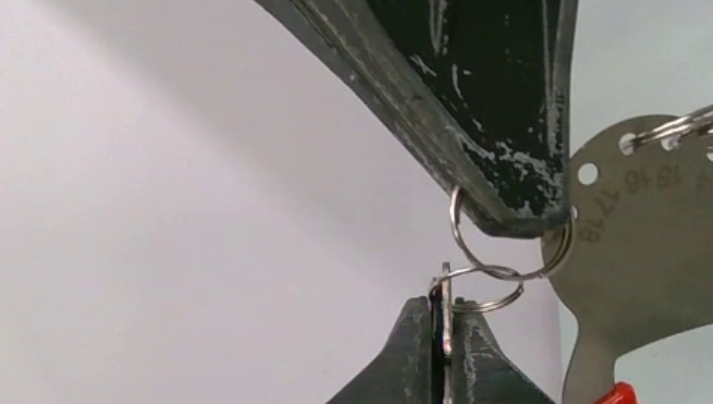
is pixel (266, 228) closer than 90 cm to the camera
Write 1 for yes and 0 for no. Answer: 1
